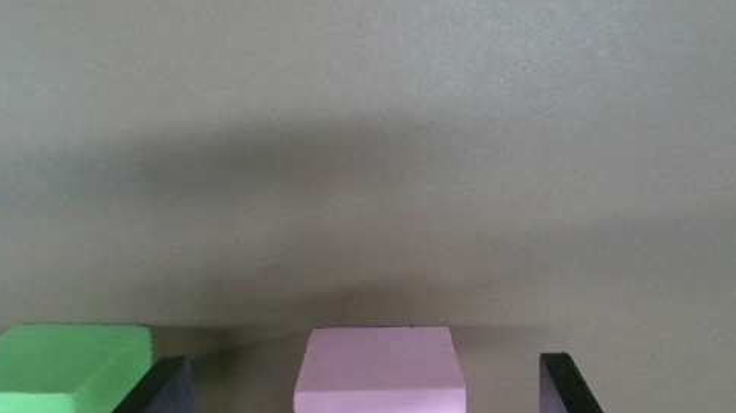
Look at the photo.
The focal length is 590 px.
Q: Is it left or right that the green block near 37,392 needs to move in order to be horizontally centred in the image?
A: Right.
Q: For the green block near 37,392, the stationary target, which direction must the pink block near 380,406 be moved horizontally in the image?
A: Left.
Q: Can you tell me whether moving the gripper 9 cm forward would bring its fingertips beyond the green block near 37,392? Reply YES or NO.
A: YES.
